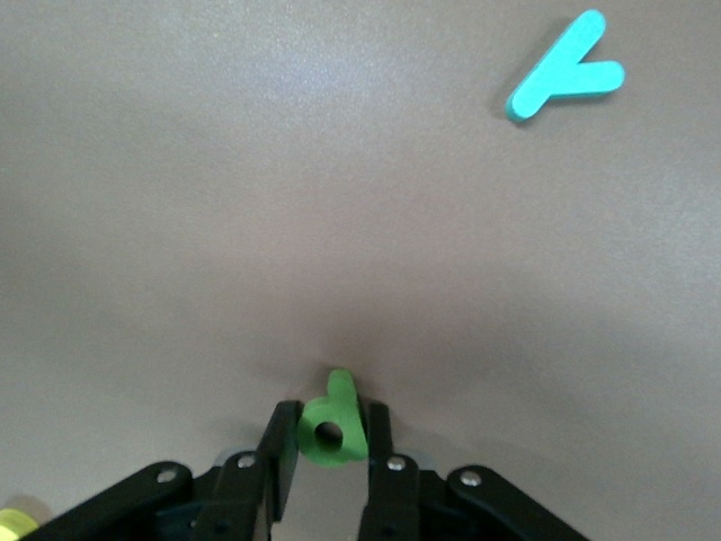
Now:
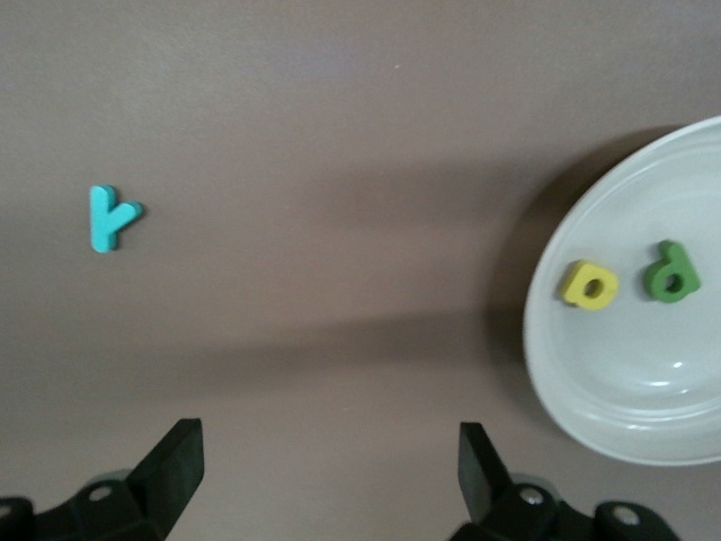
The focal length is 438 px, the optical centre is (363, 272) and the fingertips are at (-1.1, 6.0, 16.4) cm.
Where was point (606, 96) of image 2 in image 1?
out of view
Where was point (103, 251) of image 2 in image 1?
[521, 116]
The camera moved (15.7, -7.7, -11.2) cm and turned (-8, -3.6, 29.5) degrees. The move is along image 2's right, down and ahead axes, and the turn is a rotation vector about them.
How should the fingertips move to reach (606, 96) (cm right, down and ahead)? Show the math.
Match in image 1: out of view, so can't triangulate
Depth by eye ≈ 21.4 cm
Right of the camera ≈ 12.1 cm
Down from the camera ≈ -8.7 cm
From the fingertips = (right, down, depth) - fingertips = (12.1, -8.7, 21.4) - (-1.1, 6.0, 16.4) = (13.2, -14.7, 5.0) cm
Between the fingers? no
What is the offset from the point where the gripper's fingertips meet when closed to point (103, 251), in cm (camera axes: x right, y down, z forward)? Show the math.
Match in image 1: (521, 116)
Lens distortion: small
Corrected for the turn = (521, 116) rotated by (8, 3.6, -29.5) degrees = (441, -31)
Parallax in x = 441 - 103 = 338 px
Pixels from centre = 441 - 363 = 78 px
Depth = (focal length · move right - pixels from centre · move ahead) / parallax = (438 · 15.7 - 78 · (-11.2)) / 338 = (6876.6 - (-873.6)) / 338 = 7750.2 / 338 = 22.9 cm
Right of the camera ≈ -13.8 cm
Down from the camera ≈ -1.1 cm
From the fingertips = (right, down, depth) - fingertips = (-13.8, -1.1, 22.9) - (-1.1, 6.0, 16.4) = (-12.7, -7.1, 6.5) cm
Between the fingers? no
